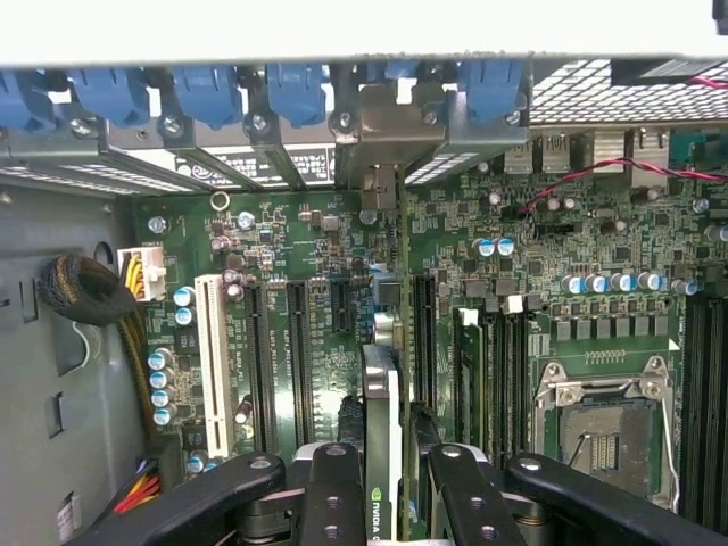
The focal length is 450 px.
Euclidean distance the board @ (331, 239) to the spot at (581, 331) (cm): 13.5
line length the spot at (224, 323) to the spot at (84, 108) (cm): 13.5
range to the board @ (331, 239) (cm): 21.8
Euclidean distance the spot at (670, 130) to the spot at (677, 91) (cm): 6.4
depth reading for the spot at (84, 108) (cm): 9.3
